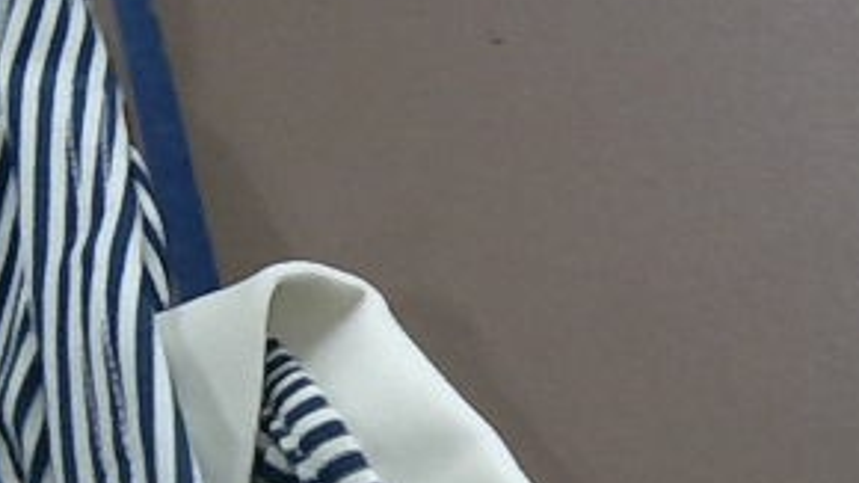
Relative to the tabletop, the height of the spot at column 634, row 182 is 0.0 cm.
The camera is 20.9 cm above the tabletop.
